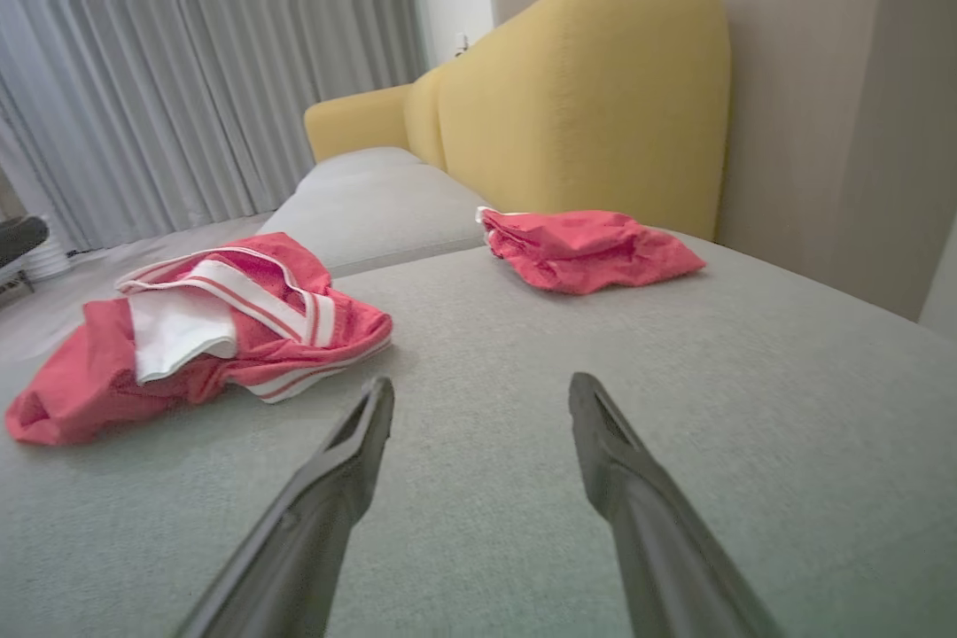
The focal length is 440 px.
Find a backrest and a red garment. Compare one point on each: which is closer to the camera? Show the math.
Backrest: at (583, 96), depth ≈ 62.5 cm
Red garment: at (307, 330), depth ≈ 28.1 cm
Comparison: 28.1 < 62.5
Answer: red garment
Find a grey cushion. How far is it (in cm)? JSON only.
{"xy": [847, 444], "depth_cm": 21.9}
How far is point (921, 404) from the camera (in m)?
0.237
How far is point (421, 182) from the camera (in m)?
1.170
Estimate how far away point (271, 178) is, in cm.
344.7
